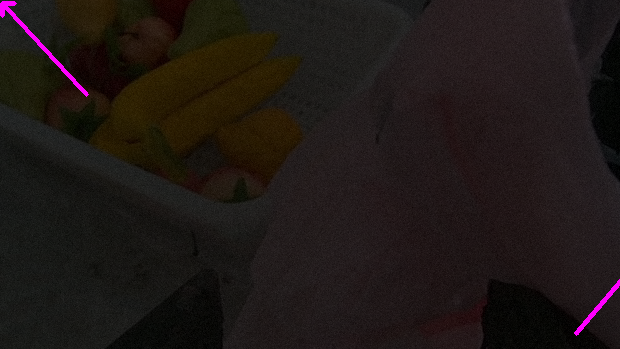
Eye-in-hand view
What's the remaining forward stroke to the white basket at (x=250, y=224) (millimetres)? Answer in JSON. {"estimate_mm": 140}
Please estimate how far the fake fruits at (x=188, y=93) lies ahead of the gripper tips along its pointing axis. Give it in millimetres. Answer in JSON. {"estimate_mm": 305}
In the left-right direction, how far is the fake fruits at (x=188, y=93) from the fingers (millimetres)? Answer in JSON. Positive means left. {"left_mm": 137}
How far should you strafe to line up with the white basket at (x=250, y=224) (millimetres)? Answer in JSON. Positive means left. {"left_mm": 55}
